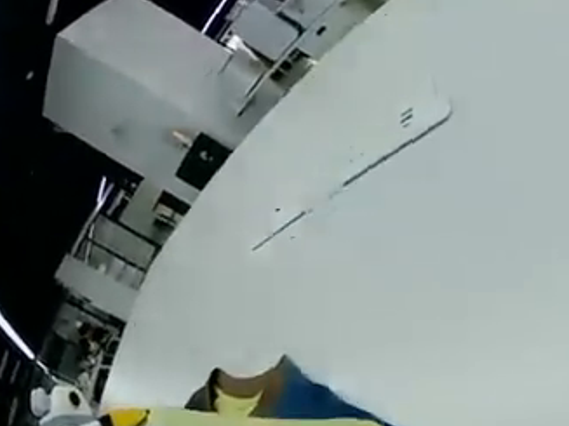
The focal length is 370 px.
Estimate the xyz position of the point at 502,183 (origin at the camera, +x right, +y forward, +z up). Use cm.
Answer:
(11.1, 16.6, 1.9)

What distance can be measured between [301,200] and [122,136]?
9.976 ft

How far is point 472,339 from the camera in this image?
13.2 cm

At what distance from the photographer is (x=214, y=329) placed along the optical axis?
0.422 meters

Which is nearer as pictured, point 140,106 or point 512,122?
point 512,122

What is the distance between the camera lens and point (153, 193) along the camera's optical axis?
3541 mm

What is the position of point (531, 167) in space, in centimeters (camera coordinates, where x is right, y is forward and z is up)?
(12.1, 15.3, 2.7)

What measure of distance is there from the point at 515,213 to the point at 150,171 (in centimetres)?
337.4

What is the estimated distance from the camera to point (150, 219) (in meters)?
6.331

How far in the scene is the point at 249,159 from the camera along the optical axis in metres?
0.851

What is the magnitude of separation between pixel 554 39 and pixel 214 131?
8.887ft

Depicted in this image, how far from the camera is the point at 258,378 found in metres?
0.259

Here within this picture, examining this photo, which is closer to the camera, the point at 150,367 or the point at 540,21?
the point at 540,21

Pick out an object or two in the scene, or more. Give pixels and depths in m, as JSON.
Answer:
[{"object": "collar", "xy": [239, 388], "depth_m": 0.272}, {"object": "strip", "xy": [355, 164], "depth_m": 0.331}]

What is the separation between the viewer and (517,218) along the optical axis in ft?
0.477

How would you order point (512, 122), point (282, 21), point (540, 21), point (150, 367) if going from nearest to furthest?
point (512, 122) → point (540, 21) → point (150, 367) → point (282, 21)

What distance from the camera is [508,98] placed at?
197mm

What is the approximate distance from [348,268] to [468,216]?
96 mm
